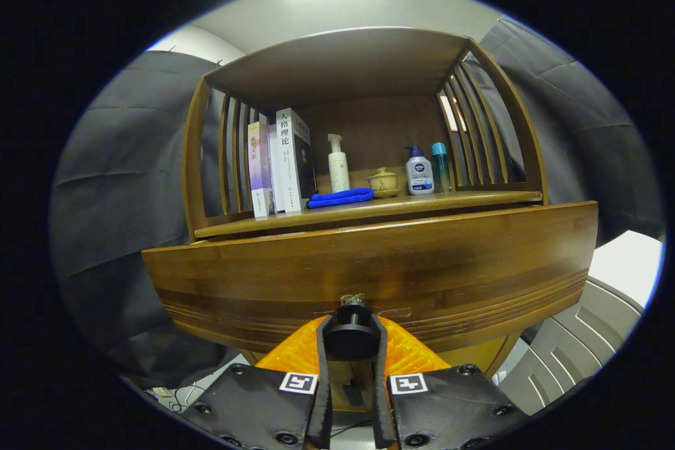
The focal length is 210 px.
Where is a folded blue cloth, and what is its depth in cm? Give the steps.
Pixel: (341, 197)
Opposite edges: (308, 202), (374, 193)
Span in the image = √((374 - 308)² + (202 - 193)²) = 67 px
Physical span ≈ 13.7 cm
Distance = focal length × physical span / span in the image = 210 × 13.7 / 67 = 42.9 cm
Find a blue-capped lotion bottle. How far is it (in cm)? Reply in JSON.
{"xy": [419, 172], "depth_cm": 46.4}
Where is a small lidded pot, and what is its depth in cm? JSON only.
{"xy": [382, 182], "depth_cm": 47.8}
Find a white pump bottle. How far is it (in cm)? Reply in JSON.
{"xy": [338, 165], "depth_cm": 46.6}
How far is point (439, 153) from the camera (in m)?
0.445
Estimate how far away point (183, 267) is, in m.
0.175
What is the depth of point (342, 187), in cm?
47.6
